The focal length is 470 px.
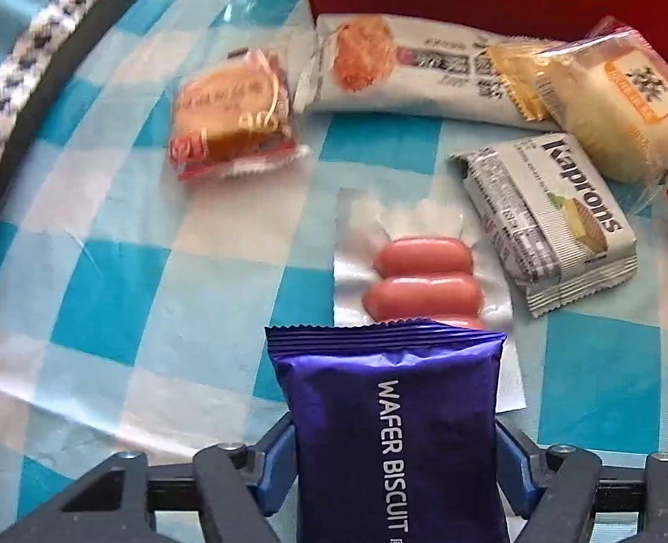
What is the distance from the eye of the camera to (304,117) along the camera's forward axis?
0.227 meters

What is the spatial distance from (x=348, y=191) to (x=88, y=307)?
5.10 inches

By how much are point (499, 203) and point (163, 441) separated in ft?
0.534

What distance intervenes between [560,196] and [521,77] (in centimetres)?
7.7

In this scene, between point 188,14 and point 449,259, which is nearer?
point 449,259

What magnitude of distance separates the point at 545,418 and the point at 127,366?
0.169 metres

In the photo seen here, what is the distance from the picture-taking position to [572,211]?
171 mm

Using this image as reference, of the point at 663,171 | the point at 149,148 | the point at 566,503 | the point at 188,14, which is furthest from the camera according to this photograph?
the point at 188,14

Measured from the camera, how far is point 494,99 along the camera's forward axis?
0.671 ft

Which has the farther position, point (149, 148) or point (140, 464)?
point (149, 148)

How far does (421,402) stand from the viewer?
0.408 feet

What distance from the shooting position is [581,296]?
16.9 centimetres

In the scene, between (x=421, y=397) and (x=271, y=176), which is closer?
(x=421, y=397)

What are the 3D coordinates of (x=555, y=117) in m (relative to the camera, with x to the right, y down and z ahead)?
(0.101, -0.075, 0.192)

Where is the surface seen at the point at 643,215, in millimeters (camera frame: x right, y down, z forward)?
(144, -30, 183)

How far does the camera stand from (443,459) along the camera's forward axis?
120 millimetres

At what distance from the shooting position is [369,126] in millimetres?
221

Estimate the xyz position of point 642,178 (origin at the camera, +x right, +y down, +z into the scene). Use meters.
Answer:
(0.139, -0.046, 0.176)

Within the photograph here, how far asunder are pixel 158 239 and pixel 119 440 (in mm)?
90

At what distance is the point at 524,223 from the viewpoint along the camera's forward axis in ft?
0.558

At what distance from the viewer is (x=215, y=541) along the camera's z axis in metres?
0.064

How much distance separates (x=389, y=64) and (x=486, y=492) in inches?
7.49

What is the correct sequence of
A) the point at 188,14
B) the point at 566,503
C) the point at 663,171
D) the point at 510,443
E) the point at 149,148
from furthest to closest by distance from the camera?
the point at 188,14 → the point at 149,148 → the point at 663,171 → the point at 510,443 → the point at 566,503
